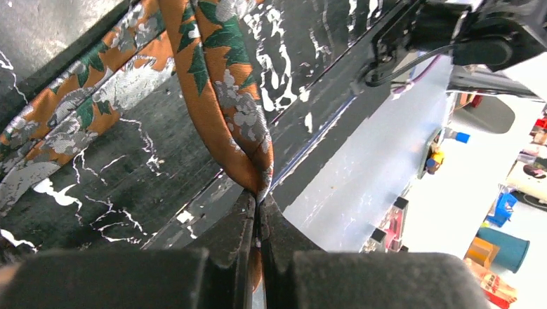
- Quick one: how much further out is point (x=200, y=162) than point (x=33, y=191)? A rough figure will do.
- It's 0.08 m deeper.
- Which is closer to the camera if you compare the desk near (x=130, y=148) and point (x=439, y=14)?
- Going with the desk near (x=130, y=148).
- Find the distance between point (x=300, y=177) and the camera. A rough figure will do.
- I'd say 0.36 m.
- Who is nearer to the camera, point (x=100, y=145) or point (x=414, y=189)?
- It looks like point (x=100, y=145) is nearer.
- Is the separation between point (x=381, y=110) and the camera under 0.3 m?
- no
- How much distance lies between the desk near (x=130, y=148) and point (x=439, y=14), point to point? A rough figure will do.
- Just about 0.40 m.
